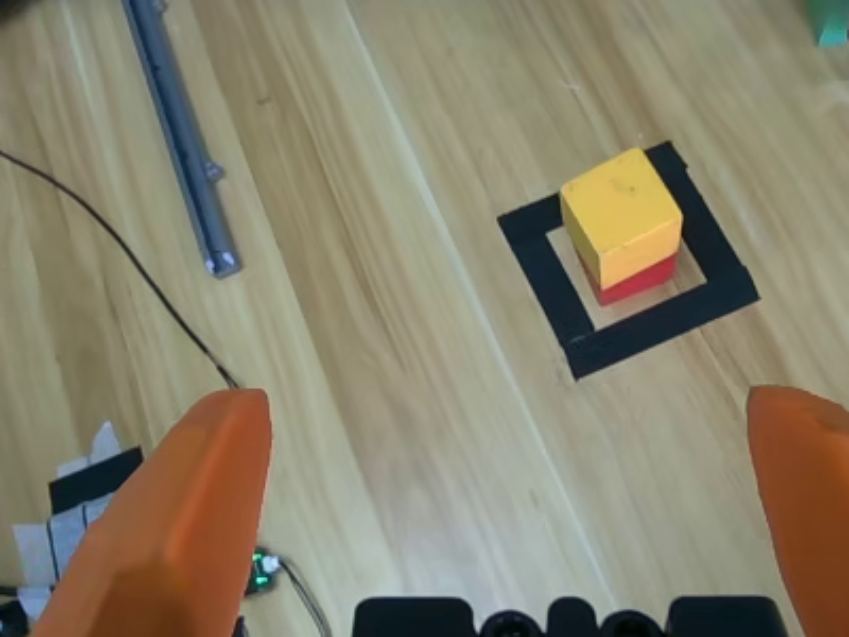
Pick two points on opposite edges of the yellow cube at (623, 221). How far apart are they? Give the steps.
Actual size ≈ 5.0 cm
Edge pixels: (595, 168), (646, 265)
Apparent size = √((646 - 595)² + (265 - 168)²) = 110 px
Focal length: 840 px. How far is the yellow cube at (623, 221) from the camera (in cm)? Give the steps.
Distance from the camera = focal length · actual size / apparent size = 840 · 5.0 / 110 = 38.2 cm
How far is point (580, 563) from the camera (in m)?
0.397
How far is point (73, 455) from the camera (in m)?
0.455
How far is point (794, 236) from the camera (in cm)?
42.5
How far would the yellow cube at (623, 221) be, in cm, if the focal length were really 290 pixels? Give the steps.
Distance from the camera = focal length · actual size / apparent size = 290 · 5.0 / 110 = 13.2 cm
